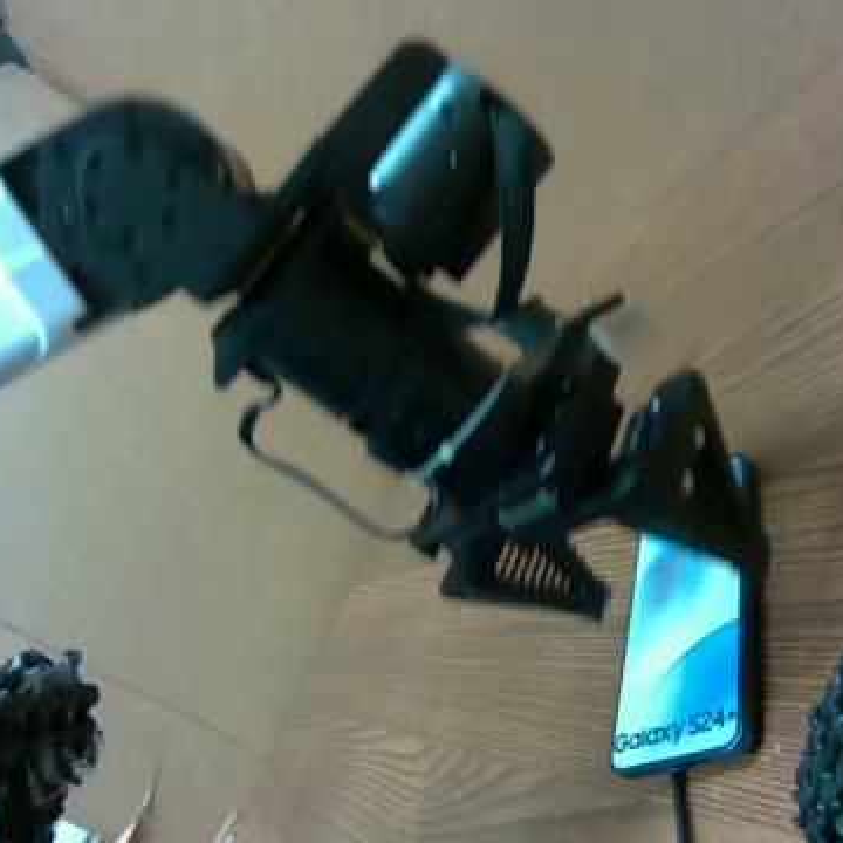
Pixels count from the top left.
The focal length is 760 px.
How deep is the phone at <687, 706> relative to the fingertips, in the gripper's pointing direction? 6.7 inches
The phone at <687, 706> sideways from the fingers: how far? right: 3.8 inches
